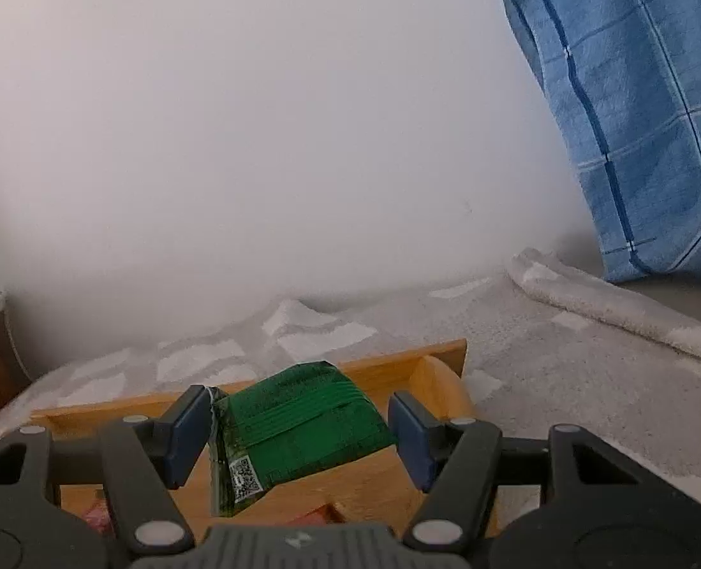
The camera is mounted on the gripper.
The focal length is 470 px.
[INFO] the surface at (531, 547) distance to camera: 5.3 centimetres
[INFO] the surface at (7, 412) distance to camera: 47.7 centimetres
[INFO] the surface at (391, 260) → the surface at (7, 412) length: 52.1 centimetres
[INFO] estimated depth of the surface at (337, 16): 44.3 centimetres
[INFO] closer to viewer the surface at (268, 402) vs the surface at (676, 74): the surface at (268, 402)
